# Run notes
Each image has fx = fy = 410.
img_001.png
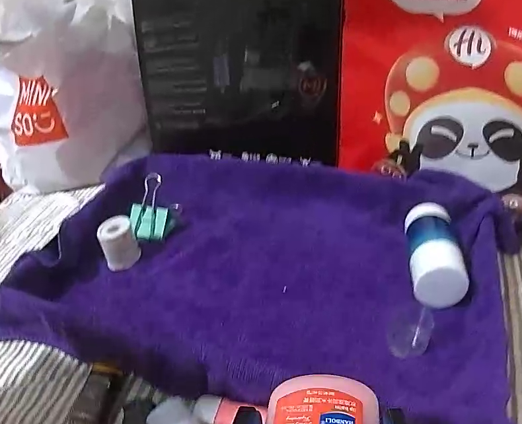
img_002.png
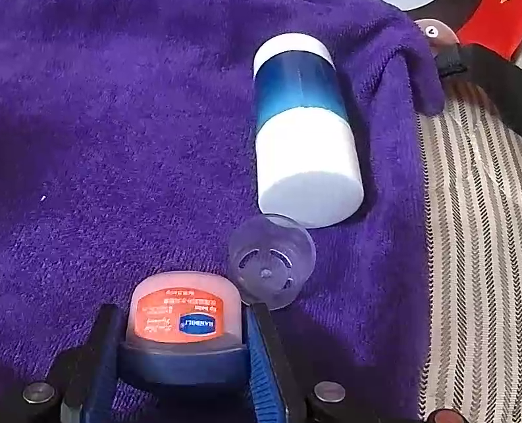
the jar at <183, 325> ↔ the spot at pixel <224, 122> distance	0.098 m.
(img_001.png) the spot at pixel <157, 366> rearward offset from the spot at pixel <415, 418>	0.052 m.
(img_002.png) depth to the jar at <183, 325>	0.103 m.
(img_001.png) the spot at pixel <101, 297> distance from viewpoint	0.285 m.
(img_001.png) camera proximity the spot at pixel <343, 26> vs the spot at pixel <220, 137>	The spot at pixel <343, 26>.
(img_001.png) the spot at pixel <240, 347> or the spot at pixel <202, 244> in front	The spot at pixel <240, 347>.
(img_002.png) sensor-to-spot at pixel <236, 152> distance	0.164 m.
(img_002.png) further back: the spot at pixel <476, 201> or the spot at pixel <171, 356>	The spot at pixel <476, 201>.
